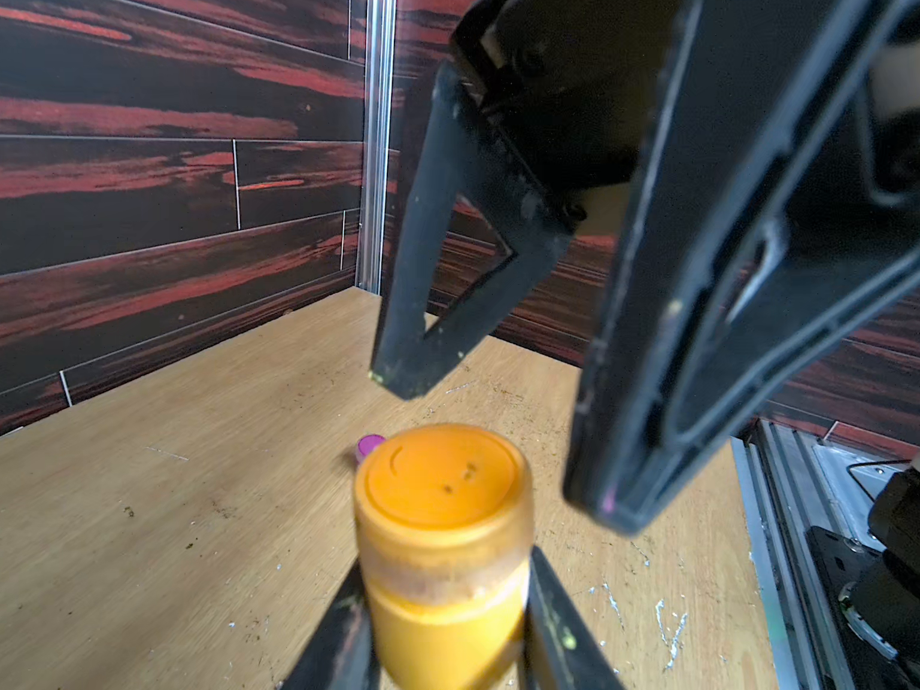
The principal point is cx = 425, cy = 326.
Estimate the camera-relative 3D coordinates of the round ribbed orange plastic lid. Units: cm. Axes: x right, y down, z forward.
(0.0, 2.4, 7.3)
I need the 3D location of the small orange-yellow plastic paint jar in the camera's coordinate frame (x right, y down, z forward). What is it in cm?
(0.1, 2.8, 6.4)
